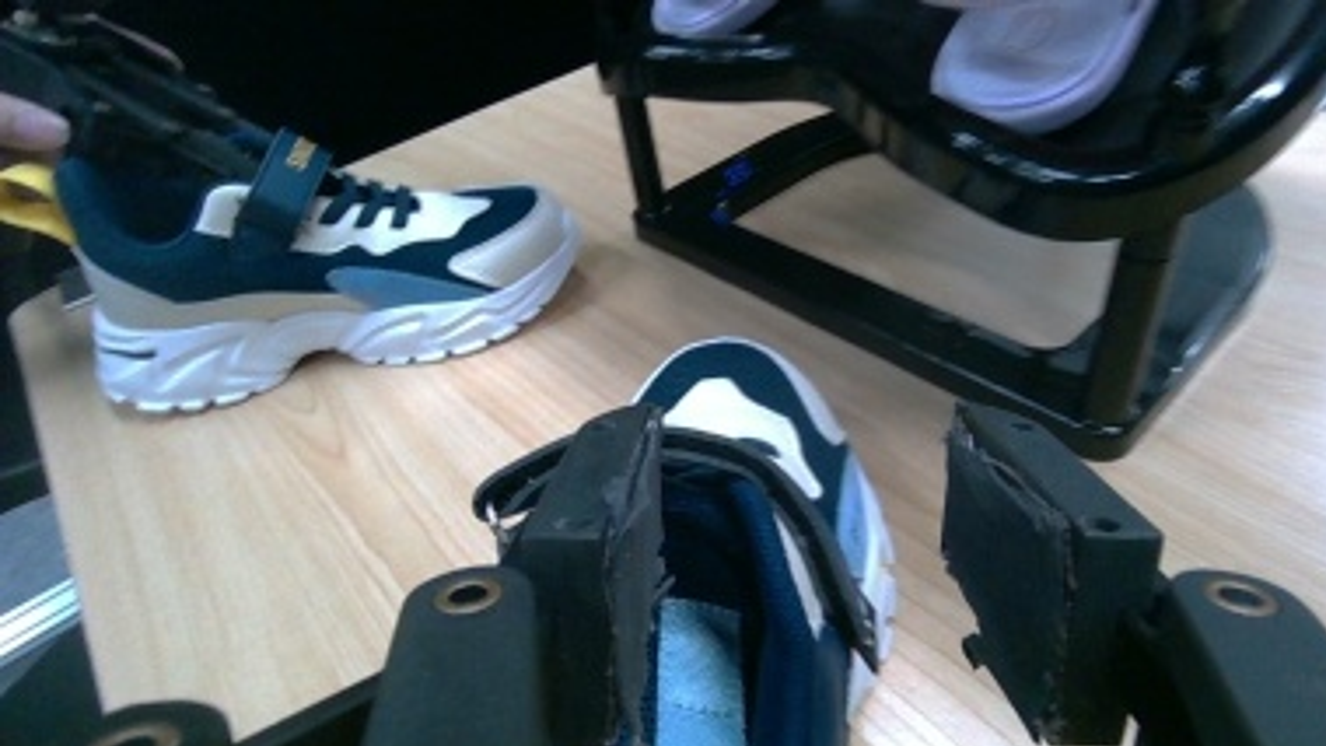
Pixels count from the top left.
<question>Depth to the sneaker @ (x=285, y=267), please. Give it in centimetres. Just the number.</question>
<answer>31.6</answer>
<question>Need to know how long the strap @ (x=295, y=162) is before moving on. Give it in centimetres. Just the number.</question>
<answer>5.4</answer>
